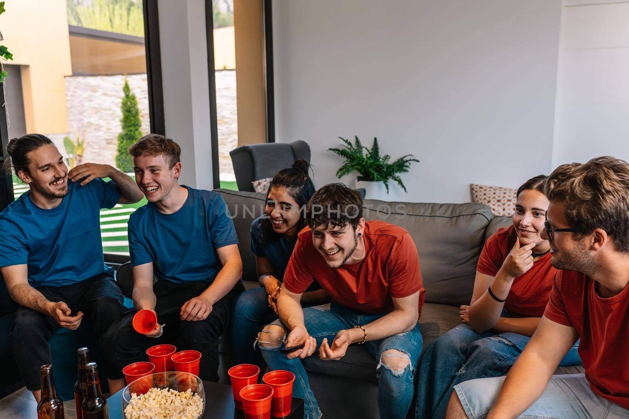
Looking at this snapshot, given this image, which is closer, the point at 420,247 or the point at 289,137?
the point at 420,247

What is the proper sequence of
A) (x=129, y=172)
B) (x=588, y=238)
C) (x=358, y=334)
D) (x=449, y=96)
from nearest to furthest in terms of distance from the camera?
(x=588, y=238) < (x=358, y=334) < (x=129, y=172) < (x=449, y=96)

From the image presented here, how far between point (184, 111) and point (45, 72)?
35.6 inches

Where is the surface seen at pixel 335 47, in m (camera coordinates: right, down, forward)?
(0.20, -1.55, 4.83)

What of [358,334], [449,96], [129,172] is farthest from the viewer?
[449,96]

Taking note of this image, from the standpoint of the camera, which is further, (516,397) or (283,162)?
(283,162)

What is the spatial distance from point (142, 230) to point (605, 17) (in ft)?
12.8

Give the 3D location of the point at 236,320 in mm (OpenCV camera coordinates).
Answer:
(-342, 483, 2203)

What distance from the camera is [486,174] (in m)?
4.48

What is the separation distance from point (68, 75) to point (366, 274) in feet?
9.11

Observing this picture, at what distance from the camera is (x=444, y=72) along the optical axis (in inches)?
177

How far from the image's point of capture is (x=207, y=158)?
3.62 m

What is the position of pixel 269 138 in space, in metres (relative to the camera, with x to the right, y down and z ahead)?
(-0.45, -0.71, 5.06)

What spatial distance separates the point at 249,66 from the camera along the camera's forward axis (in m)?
4.61

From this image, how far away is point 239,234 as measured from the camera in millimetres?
2684

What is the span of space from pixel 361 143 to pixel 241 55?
138 cm

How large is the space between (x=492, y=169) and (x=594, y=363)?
132 inches

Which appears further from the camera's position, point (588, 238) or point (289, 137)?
point (289, 137)

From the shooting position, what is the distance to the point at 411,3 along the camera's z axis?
177 inches

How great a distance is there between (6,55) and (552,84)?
3.86 m

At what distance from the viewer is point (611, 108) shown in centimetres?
412

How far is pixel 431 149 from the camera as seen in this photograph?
4633 mm

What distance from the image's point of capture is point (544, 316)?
4.57ft
